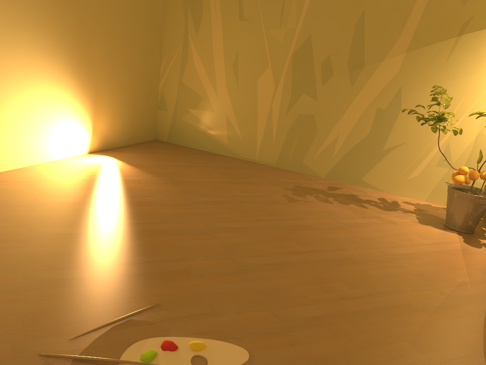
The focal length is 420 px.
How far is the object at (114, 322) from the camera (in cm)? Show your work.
Opposite edges: (70, 340), (158, 302)
Physical size ≈ 29.9 cm
Size in the image = √((158 − 70)² + (340 − 302)²) = 96 px
Distance = focal length × physical size / size in the image = 420 × 29.9 / 96 = 130.8 cm
